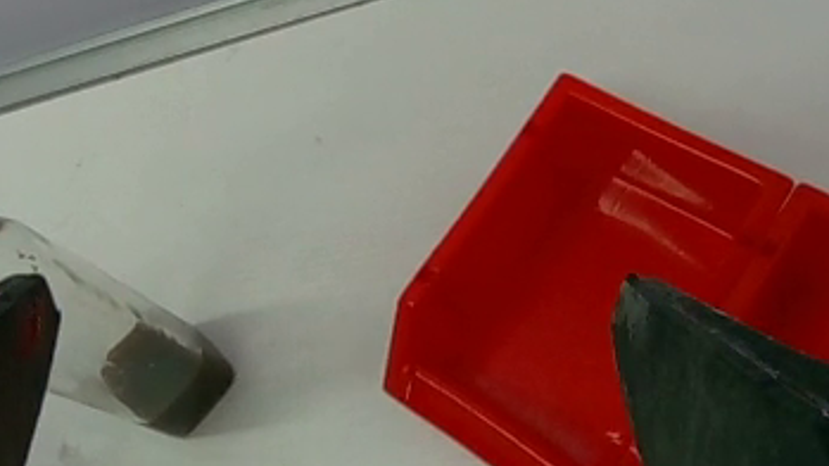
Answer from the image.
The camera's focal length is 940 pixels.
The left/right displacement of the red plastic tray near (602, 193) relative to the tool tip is 14.5 centimeters right.
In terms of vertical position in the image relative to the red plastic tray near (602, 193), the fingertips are further down.
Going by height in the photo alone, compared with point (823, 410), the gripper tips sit higher.
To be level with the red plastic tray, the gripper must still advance 23.4 centimeters.
